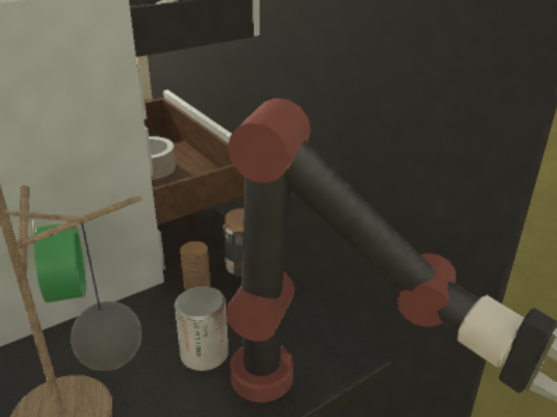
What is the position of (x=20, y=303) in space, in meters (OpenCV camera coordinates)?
(-0.402, 0.149, 0.893)

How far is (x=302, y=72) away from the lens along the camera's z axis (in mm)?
1260

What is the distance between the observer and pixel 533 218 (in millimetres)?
2692

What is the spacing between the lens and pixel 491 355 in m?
0.71

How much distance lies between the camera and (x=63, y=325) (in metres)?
0.95

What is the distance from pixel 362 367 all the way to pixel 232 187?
1.321 ft

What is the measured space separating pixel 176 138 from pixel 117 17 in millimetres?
526

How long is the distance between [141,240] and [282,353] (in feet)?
1.03

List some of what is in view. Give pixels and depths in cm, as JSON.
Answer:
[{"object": "can", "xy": [202, 327], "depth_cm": 81.4}, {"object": "cylinder", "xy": [195, 264], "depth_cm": 98.4}]

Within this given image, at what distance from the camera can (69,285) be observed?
2.466 ft

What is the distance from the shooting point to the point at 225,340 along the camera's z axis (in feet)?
2.82

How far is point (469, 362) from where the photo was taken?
3.634 feet

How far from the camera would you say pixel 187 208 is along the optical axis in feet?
3.35

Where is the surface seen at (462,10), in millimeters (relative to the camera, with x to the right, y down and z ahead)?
(287, -309, 874)

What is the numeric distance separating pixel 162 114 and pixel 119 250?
0.48 m
